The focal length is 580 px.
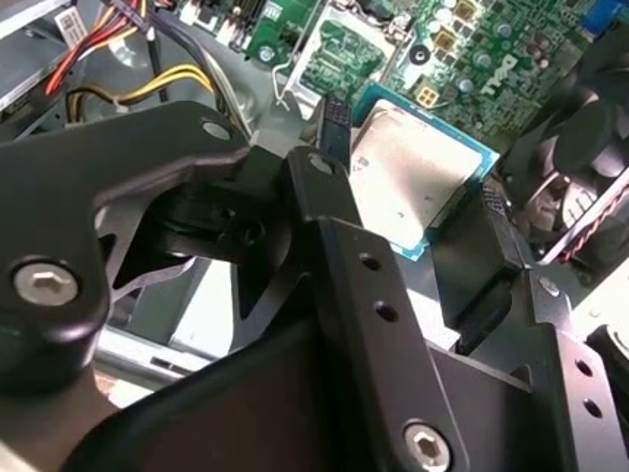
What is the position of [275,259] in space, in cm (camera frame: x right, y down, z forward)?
(-0.7, 0.5, 11.2)

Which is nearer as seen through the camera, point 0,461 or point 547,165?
point 0,461

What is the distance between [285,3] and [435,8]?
0.08 meters

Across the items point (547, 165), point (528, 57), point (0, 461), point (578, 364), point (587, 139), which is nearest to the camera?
point (0, 461)

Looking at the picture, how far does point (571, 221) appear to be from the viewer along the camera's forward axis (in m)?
0.26

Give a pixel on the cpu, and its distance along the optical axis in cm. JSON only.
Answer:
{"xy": [410, 176], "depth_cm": 15.1}

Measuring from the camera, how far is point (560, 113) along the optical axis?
0.29m

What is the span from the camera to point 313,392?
0.245ft

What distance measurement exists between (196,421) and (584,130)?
9.47 inches

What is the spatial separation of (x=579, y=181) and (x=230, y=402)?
0.23 meters

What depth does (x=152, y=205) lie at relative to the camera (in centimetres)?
10.8

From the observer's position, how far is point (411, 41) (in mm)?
330

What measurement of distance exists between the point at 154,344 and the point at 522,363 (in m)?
0.20

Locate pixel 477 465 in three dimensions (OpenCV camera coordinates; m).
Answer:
(0.022, 0.031, 0.076)

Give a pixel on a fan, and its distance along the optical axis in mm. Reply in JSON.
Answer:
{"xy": [628, 100], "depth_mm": 244}

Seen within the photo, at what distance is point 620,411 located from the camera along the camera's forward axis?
11.3cm

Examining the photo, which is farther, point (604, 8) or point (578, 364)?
point (604, 8)

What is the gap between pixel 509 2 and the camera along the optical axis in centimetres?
31.5

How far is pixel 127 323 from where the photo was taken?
0.879 ft
